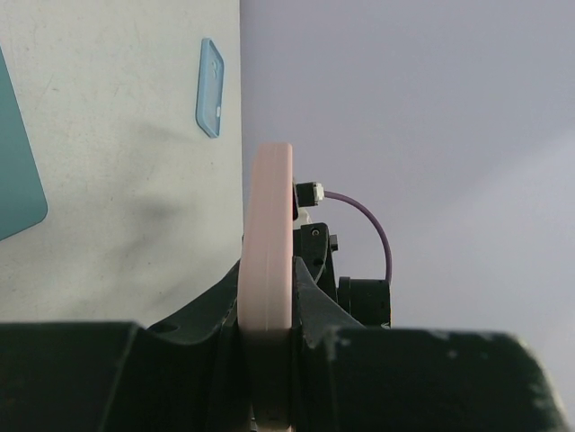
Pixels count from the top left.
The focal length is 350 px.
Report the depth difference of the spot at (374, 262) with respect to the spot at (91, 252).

about 50.2 cm

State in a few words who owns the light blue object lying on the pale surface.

Can't tell from the photo.

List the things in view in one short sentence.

There is a pink object between black gripper fingers, a light blue flat object, a teal flat object with a rounded corner, a pale tabletop, and black hardware with a purple cable.

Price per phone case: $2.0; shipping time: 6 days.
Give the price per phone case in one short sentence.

The price per phone case is $2.0.

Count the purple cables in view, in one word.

One

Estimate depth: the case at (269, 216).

about 9.7 cm

